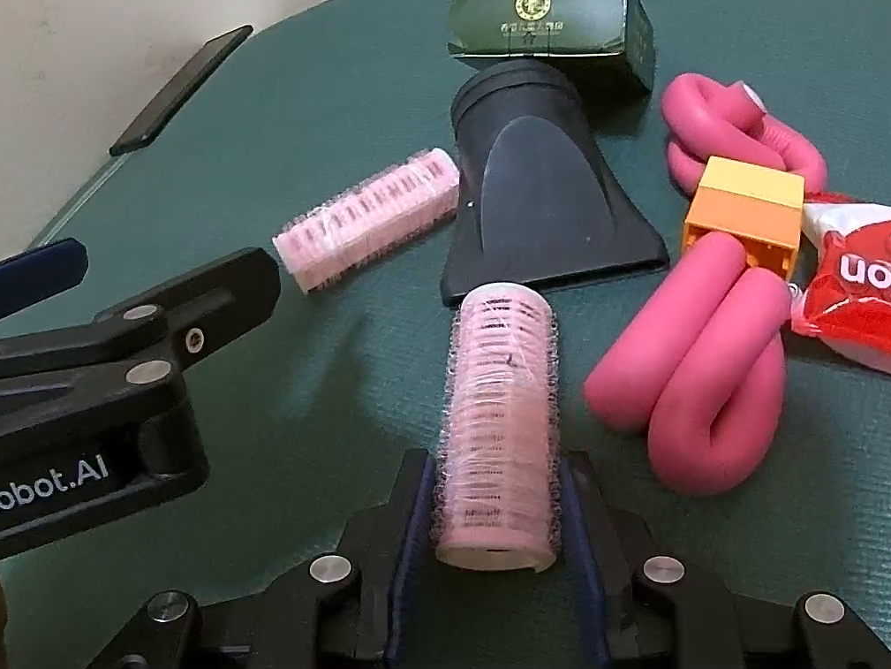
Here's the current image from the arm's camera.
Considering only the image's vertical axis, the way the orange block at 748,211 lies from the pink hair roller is up.
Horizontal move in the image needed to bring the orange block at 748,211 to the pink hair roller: left.
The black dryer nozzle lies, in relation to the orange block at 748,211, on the left side of it in the image.
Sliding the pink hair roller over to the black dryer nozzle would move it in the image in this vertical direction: up.
